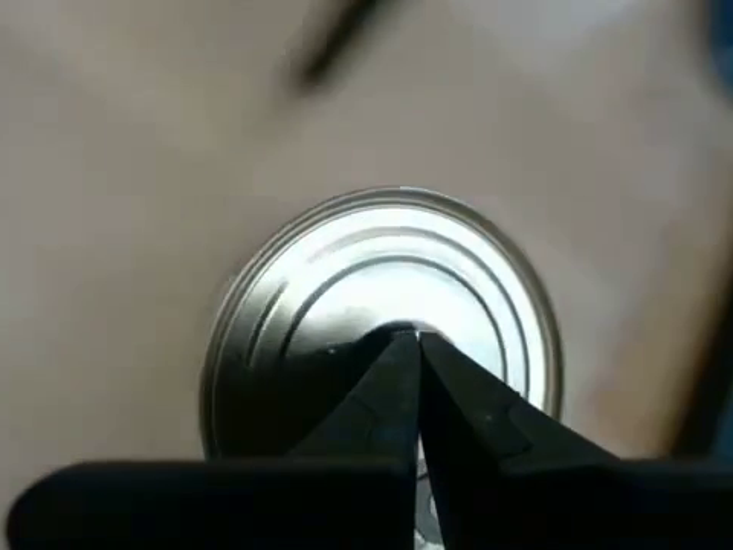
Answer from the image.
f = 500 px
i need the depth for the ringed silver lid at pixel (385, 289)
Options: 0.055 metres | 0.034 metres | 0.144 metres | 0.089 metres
0.144 metres
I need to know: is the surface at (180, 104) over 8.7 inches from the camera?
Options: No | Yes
No
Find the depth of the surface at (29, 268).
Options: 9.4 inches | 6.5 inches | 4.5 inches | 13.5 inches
4.5 inches
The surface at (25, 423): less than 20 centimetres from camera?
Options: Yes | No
Yes
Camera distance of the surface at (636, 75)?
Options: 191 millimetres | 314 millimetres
191 millimetres
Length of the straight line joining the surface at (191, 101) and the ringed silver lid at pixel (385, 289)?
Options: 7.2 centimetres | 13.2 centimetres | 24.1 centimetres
7.2 centimetres
